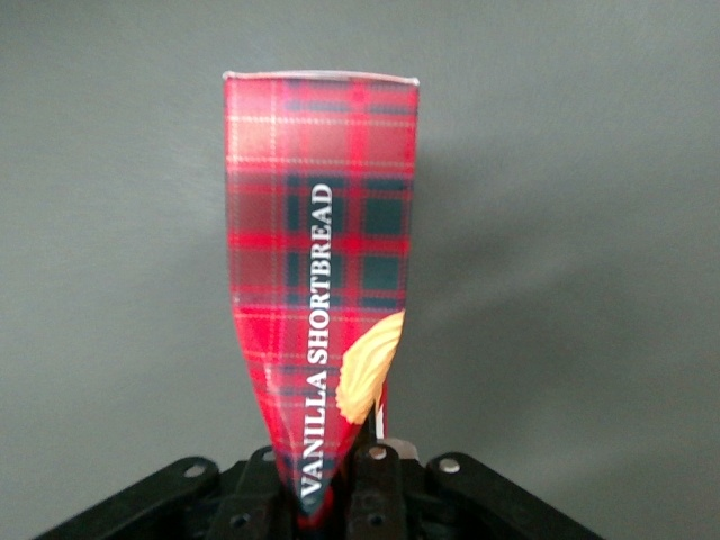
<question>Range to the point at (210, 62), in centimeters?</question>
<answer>23.2 cm.</answer>
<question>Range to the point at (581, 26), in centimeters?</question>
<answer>22.4 cm.</answer>
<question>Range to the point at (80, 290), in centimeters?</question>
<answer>25.8 cm.</answer>
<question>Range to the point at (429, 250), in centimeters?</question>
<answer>24.8 cm.</answer>
